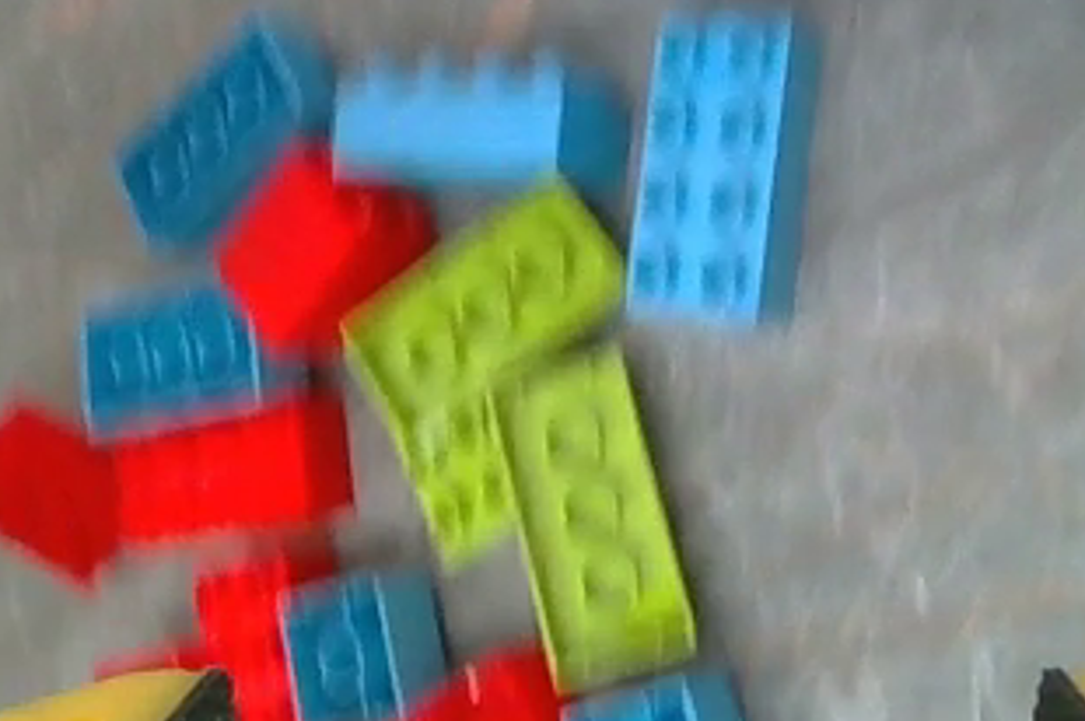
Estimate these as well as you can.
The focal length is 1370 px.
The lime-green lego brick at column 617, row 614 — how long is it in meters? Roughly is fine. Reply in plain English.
The real-world length of the lime-green lego brick at column 617, row 614 comes to approximately 0.07 meters.
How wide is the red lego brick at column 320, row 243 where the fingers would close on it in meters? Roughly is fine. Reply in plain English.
Side to side, the width of the red lego brick at column 320, row 243 is about 0.05 meters.
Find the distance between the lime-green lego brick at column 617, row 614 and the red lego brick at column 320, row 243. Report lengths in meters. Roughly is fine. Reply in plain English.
The straight-line distance between the lime-green lego brick at column 617, row 614 and the red lego brick at column 320, row 243 is 0.11 meters.
